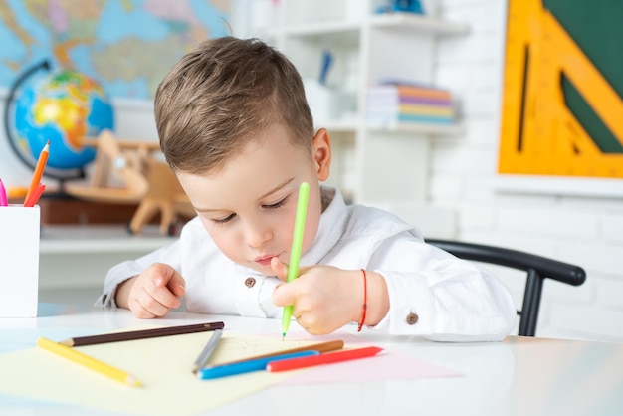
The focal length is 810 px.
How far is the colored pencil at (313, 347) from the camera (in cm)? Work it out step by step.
Edge pixels: (217, 365), (344, 344)
Actual size across the view ≈ 11.6 cm
Apparent size = √((344 − 217)² + (365 − 344)²) = 129 px
Depth = focal length × actual size ÷ apparent size = 810 × 11.6 ÷ 129 = 72.8 cm
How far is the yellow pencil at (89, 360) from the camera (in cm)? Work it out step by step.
Edge pixels: (38, 339), (141, 385)
Actual size across the view ≈ 9.3 cm
Apparent size = √((141 − 38)² + (385 − 339)²) = 113 px
Depth = focal length × actual size ÷ apparent size = 810 × 9.3 ÷ 113 = 66.7 cm
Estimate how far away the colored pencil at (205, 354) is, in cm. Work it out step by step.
Edge pixels: (222, 329), (193, 373)
Actual size across the view ≈ 4.6 cm
Apparent size = √((222 − 193)² + (373 − 329)²) = 53 px
Depth = focal length × actual size ÷ apparent size = 810 × 4.6 ÷ 53 = 70.3 cm
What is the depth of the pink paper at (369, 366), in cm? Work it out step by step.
Edge pixels: (277, 382), (461, 374)
Actual size across the view ≈ 15.6 cm
Apparent size = √((461 − 277)² + (382 − 374)²) = 184 px
Depth = focal length × actual size ÷ apparent size = 810 × 15.6 ÷ 184 = 68.7 cm
